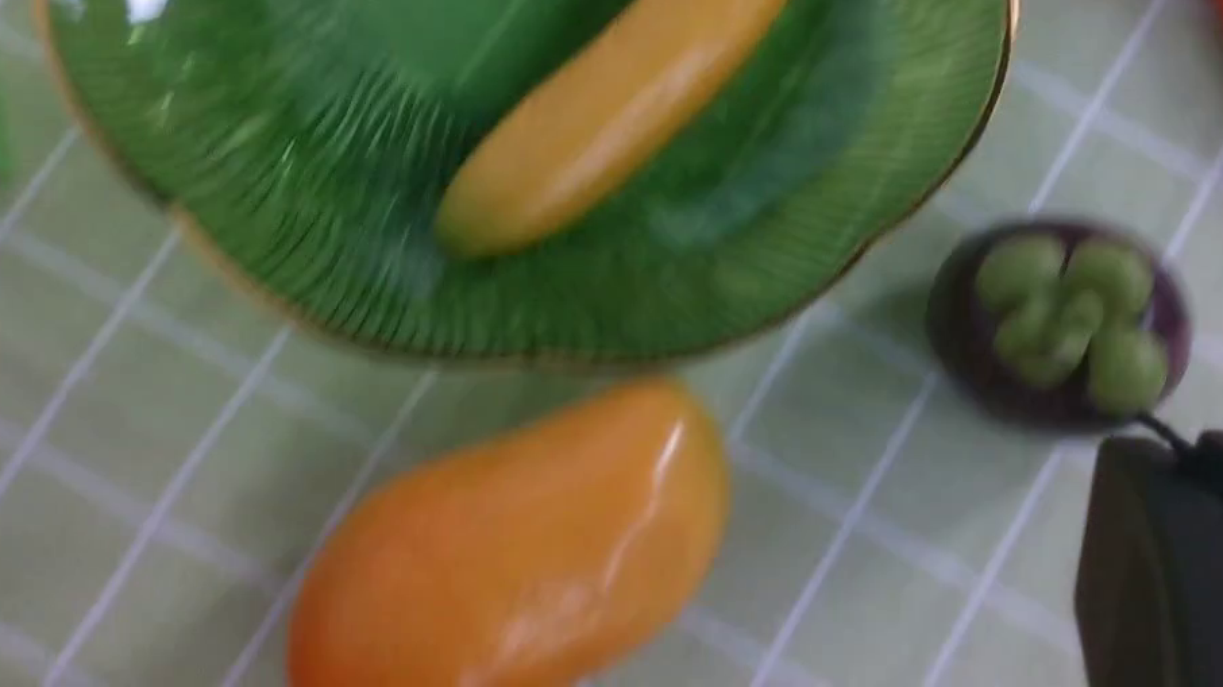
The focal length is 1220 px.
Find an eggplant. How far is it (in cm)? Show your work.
Location: (1054, 304)
Edge pixels: (926, 313), (1191, 337)
Size in pixels = sqrt((1191 - 926)**2 + (337 - 313)**2) = 266 px
Actual size ~ 6.2 cm
Depth = focal length * actual size / size in pixels = 1220 * 6.2 / 266 = 28.4 cm
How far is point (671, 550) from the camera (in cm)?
29.2
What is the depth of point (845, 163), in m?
0.320
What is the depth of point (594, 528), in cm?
28.8
